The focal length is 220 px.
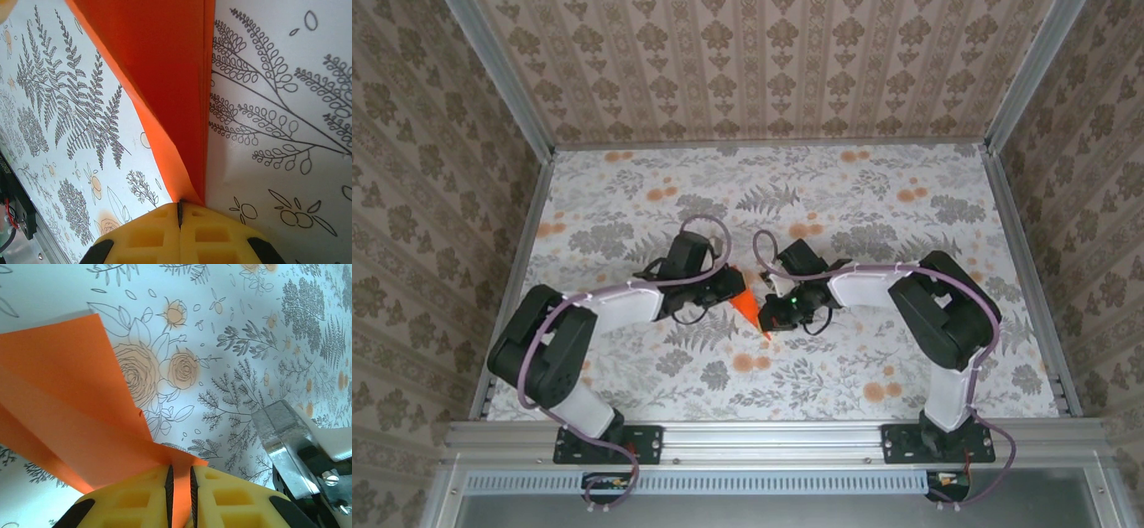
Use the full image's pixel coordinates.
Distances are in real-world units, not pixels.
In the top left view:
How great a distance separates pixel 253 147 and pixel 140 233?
0.046m

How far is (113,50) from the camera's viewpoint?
6.8cm

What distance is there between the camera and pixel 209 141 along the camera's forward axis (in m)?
0.077

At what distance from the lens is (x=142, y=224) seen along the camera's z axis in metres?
0.071

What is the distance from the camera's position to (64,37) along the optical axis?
0.125 metres

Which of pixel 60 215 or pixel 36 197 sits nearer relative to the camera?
pixel 60 215

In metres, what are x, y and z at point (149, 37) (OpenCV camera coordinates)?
(-0.009, -0.030, 0.068)

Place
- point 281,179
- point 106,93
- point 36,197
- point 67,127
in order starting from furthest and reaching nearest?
point 36,197, point 67,127, point 106,93, point 281,179

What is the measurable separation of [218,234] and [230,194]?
0.046 feet

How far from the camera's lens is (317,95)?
5.3 centimetres

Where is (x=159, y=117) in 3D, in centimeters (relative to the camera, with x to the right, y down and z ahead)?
(-0.6, -0.5, 7.3)

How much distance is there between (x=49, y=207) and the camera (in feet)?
0.755

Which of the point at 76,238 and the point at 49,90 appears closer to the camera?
the point at 49,90

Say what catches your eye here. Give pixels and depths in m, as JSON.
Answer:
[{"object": "orange folds", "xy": [164, 71], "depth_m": 0.070}]

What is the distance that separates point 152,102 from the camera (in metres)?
0.071

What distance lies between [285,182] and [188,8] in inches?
2.37

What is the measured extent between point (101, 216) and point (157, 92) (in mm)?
119

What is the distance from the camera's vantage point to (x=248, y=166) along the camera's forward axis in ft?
0.230
